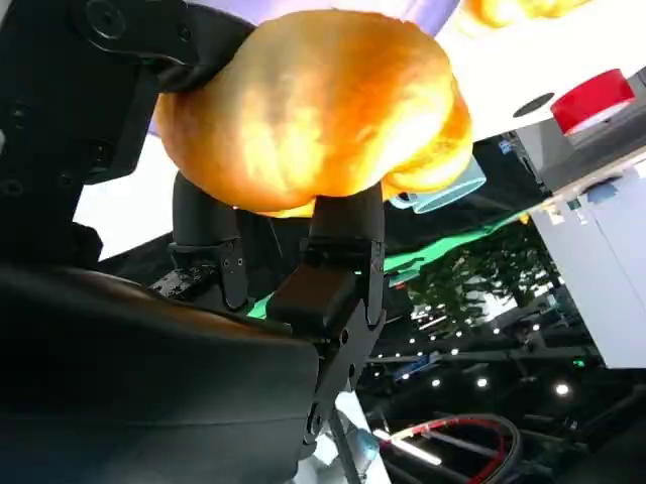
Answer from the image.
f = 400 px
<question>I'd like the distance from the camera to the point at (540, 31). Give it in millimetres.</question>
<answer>Around 355 mm.</answer>
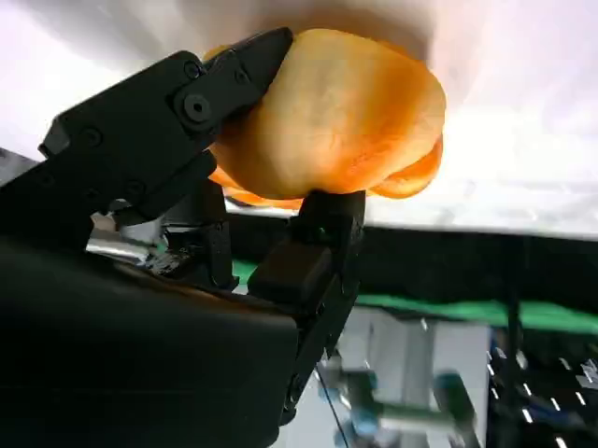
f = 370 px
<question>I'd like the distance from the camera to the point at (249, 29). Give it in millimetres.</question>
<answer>Around 124 mm.</answer>
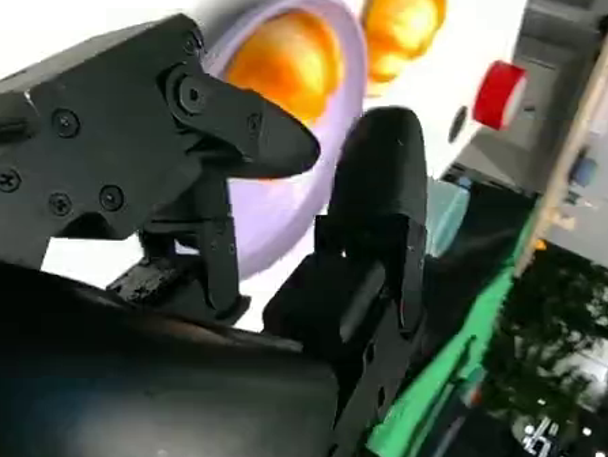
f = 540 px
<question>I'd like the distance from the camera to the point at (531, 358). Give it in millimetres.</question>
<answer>Around 3850 mm.</answer>
